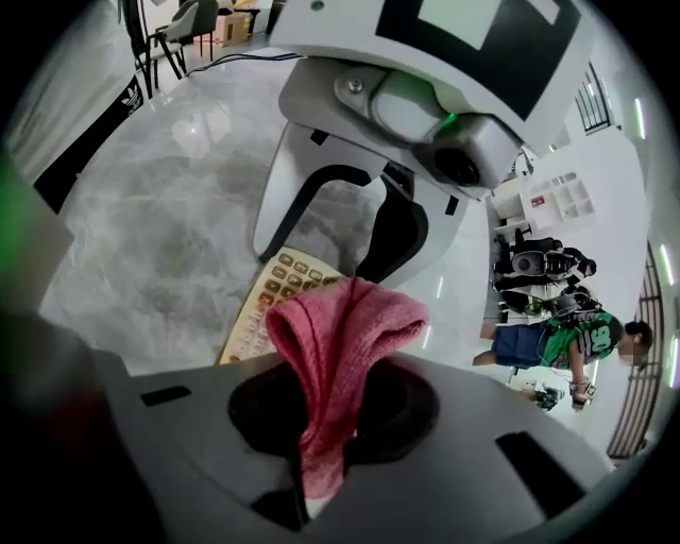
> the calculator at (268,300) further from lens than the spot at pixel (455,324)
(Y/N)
N
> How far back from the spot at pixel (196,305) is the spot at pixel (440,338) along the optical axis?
About 9.5 centimeters
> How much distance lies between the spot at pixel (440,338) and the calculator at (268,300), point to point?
About 22.5 centimeters
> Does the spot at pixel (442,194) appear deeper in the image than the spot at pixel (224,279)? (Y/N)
N
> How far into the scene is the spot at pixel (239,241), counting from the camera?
About 11.7 centimeters
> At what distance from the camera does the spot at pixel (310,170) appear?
About 6.8 centimeters
